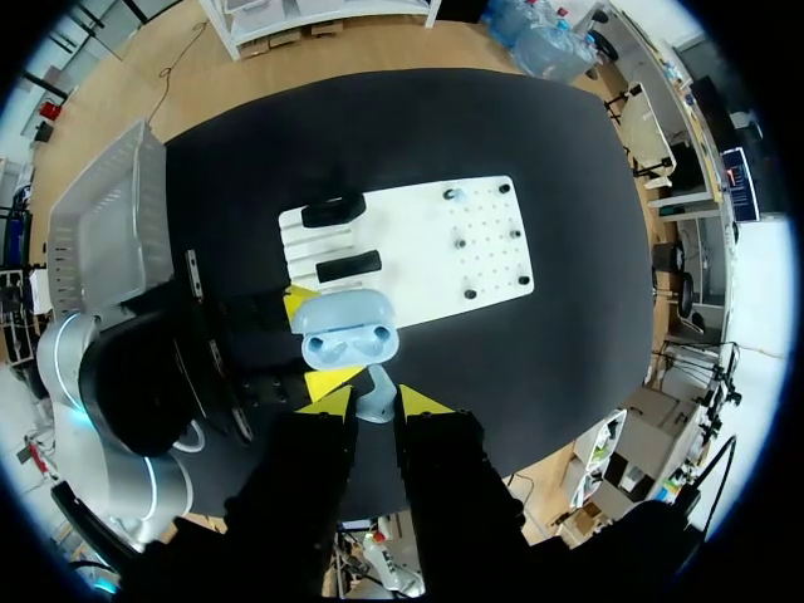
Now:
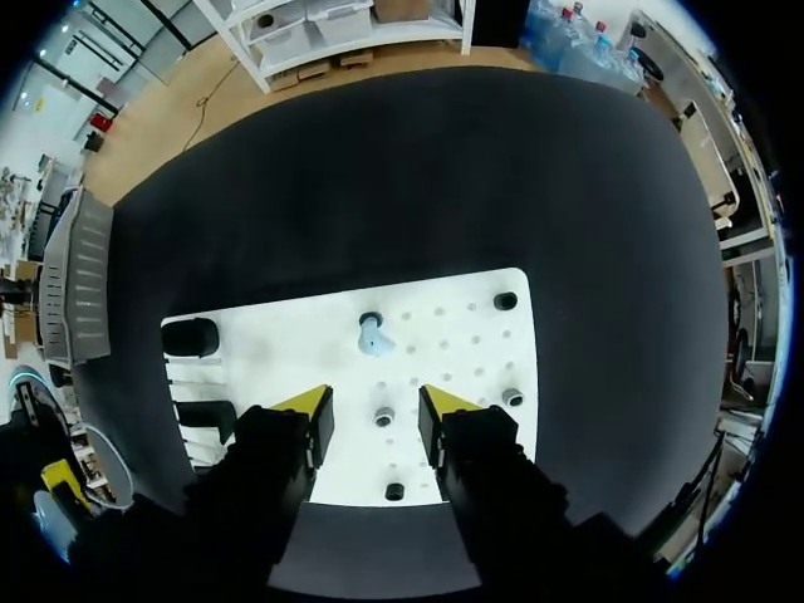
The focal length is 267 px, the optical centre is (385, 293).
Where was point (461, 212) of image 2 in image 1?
[478, 150]
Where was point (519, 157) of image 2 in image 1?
[503, 125]
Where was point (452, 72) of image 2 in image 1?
[465, 72]
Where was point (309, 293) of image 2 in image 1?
[408, 184]
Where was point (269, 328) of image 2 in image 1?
[388, 203]
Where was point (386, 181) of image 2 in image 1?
[441, 131]
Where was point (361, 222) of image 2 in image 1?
[431, 150]
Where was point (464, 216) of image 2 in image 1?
[480, 151]
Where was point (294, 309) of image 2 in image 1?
[404, 191]
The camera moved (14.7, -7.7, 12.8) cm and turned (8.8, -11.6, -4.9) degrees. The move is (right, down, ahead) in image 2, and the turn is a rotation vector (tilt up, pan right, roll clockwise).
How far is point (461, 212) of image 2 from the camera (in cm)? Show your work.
Match in image 1: (478, 150)
Lens distortion: too large to triangulate
Estimated depth ~ 16.3 cm
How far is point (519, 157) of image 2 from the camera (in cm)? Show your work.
Match in image 1: (503, 125)
Lens distortion: too large to triangulate
Estimated depth ~ 16.1 cm
